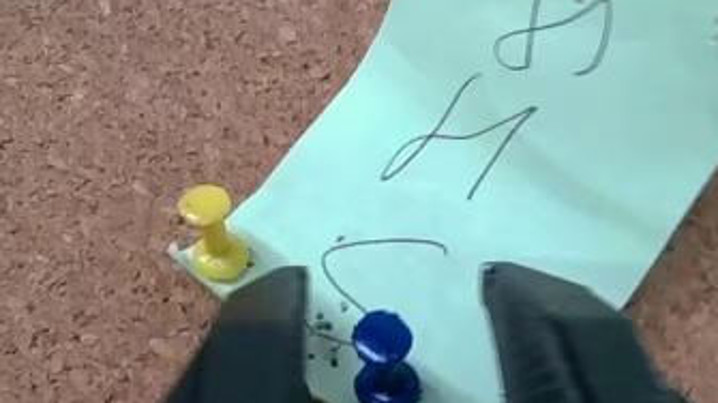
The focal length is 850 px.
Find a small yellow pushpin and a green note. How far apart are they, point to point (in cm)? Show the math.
Small yellow pushpin: at (221, 254), depth ≈ 11.3 cm
Green note: at (569, 65), depth ≈ 11.1 cm
Difference across the image ≈ 5.2 cm
Depth difference = 11.3 - 11.1 = 0.2 cm
Total distance = √(difference across the image² + depth difference²) = √(5.2² + 0.2²) = 5.2 cm
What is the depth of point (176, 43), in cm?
14.7
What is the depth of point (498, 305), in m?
0.093
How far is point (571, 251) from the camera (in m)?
0.110
